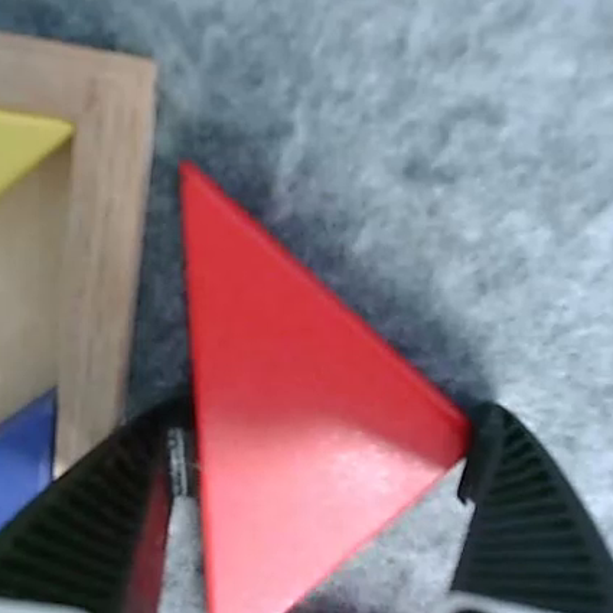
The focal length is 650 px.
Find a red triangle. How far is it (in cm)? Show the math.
Position in the image: (325, 434)
Endpoints: (196, 401), (432, 386)
Size in the image = √((432 - 196)² + (401 - 386)²) = 236 px
True size ≈ 3.8 cm
Depth = focal length · true size / size in the image = 650 · 3.8 / 236 = 10.5 cm
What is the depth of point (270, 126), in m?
0.101
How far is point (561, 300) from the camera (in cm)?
11.1
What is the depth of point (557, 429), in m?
0.119
